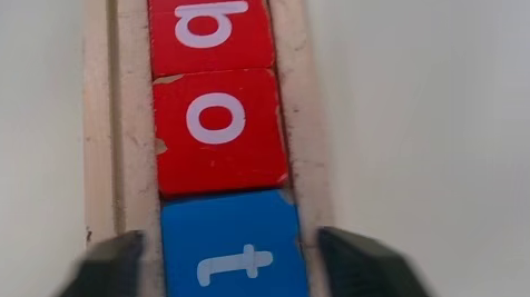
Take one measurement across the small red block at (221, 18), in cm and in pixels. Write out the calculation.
True span ~ 3.1 cm
Edges: (151, 25), (268, 14)
Span in pixels = sqrt((268 - 151)**2 + (25 - 14)**2) = 118 px
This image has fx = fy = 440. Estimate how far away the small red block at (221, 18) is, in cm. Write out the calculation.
Distance from the camera = focal length * true span / span in pixels = 440 * 3.1 / 118 = 11.6 cm
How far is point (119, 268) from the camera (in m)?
0.084
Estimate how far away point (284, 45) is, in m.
0.115
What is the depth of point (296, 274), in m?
0.098
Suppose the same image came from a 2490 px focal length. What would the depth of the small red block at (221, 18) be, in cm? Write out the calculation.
Distance from the camera = focal length * true span / span in pixels = 2490 * 3.1 / 118 = 65.4 cm
